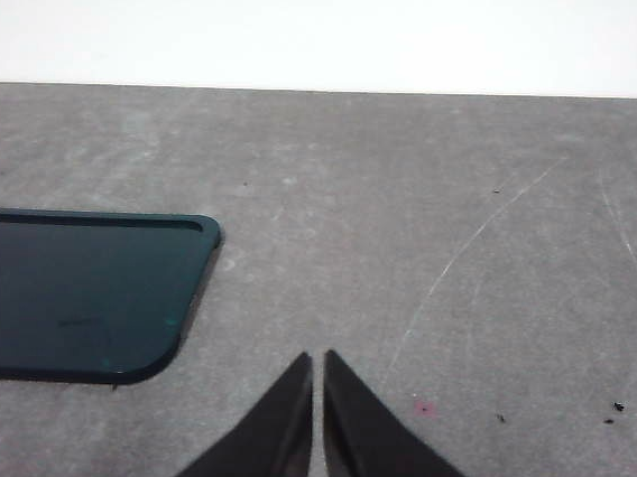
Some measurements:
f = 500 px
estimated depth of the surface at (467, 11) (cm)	63.7
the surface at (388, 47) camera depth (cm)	66.3
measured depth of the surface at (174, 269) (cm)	33.9
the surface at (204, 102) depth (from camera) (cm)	65.1
